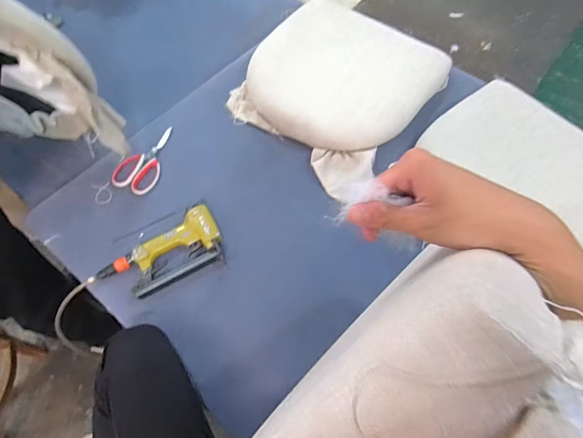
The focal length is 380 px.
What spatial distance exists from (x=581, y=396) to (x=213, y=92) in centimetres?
95.7

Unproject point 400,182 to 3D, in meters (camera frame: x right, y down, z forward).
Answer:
(0.085, -0.028, 0.292)

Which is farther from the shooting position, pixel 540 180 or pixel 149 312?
pixel 540 180

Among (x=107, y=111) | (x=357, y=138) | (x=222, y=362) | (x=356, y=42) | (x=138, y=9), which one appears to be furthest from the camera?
(x=138, y=9)

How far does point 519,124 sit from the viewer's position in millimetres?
900

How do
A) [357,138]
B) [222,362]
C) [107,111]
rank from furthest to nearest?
[357,138] → [107,111] → [222,362]

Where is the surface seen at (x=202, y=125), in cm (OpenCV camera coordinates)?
(-22.1, -23.2, 93.1)

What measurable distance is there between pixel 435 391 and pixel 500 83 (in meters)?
1.070

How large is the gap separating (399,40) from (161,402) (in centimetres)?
99.8

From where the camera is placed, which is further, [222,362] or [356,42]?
[356,42]

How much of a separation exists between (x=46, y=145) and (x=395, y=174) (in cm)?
90.9

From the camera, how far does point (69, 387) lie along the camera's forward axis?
4.372ft

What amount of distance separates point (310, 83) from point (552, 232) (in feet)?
2.316

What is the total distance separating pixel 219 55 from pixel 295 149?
0.389 meters

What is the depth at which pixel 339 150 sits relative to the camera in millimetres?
903

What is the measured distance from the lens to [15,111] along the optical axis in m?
0.852

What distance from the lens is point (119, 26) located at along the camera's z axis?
3.643ft

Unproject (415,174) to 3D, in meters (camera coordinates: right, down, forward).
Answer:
(0.093, -0.034, 0.283)

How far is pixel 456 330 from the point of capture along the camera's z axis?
19.0 centimetres

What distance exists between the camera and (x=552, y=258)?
0.832ft

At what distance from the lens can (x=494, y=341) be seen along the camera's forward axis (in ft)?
0.580

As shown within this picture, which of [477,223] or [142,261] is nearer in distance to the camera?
[477,223]

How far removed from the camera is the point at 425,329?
203 millimetres
